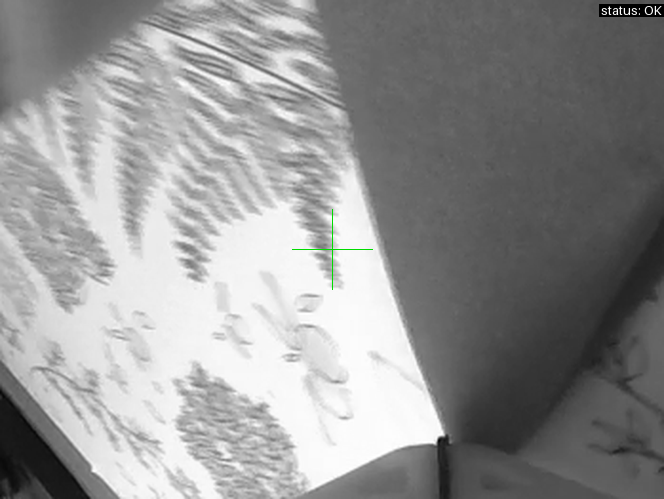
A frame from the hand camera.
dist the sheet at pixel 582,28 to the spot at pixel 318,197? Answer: 2.0 inches
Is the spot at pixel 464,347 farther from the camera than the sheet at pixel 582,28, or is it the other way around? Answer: the spot at pixel 464,347
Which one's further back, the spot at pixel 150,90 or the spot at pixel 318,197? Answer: the spot at pixel 150,90
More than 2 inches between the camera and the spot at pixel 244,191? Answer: yes
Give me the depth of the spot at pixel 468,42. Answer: 2.7 inches
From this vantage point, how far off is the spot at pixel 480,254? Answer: 3.1 inches
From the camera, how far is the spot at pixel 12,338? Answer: 11.7 inches
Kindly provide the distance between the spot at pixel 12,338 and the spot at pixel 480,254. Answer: 10.1 inches
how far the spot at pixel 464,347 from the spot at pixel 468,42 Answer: 1.5 inches
